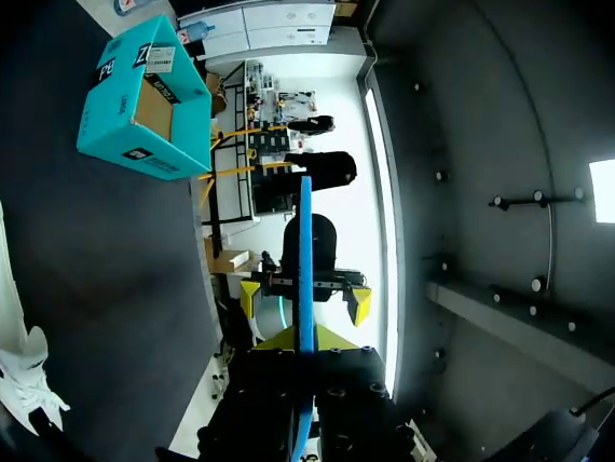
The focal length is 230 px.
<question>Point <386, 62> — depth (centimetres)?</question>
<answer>It's roughly 285.4 cm from the lens.</answer>
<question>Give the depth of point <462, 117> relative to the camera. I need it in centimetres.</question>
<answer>I'd say 210.1 cm.</answer>
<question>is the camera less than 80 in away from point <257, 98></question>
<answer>no</answer>
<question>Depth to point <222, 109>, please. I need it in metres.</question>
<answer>Point <222, 109> sits about 2.986 m away.</answer>
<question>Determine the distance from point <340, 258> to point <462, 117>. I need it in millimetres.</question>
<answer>The distance is about 2610 mm.</answer>
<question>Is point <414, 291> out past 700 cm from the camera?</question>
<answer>no</answer>
